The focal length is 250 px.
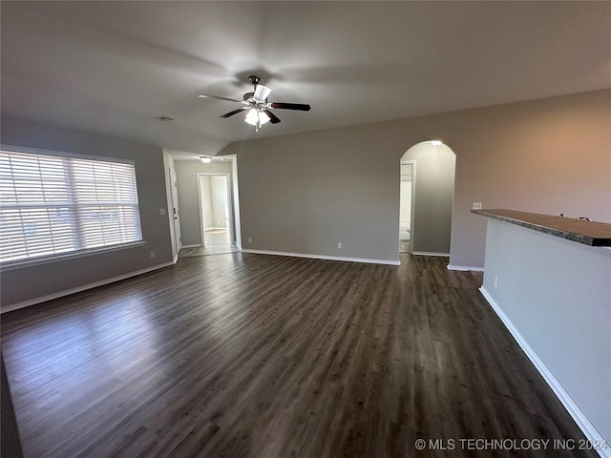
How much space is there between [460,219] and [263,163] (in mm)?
4244

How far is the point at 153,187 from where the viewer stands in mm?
4961

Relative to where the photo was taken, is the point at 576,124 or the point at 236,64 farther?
the point at 576,124

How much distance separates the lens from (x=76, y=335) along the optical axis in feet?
8.61

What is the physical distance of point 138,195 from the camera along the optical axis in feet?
15.5

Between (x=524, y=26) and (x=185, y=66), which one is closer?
(x=524, y=26)

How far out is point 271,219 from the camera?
6.07 meters

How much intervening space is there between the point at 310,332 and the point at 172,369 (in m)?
1.26

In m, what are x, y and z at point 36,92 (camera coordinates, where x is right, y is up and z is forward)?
(-3.06, 1.56, 2.84)

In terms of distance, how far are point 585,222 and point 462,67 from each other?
1.99 m

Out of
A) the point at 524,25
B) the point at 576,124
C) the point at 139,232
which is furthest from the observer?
the point at 139,232

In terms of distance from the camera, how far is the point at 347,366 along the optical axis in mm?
2049

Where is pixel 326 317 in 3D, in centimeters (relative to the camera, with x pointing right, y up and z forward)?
(25, -102, 289)

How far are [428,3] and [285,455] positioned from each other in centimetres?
304

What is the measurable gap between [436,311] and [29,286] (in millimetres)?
5324

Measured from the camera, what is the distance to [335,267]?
16.1ft

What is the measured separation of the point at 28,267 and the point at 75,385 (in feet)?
8.40

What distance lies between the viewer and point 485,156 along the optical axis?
415 cm

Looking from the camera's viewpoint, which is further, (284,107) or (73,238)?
(73,238)

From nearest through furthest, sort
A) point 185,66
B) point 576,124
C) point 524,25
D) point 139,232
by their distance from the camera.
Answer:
point 524,25 → point 185,66 → point 576,124 → point 139,232

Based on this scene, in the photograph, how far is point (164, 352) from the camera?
7.47ft

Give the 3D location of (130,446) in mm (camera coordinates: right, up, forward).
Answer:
(-1002, -1242, 1430)

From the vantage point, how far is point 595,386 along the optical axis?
1.38 metres
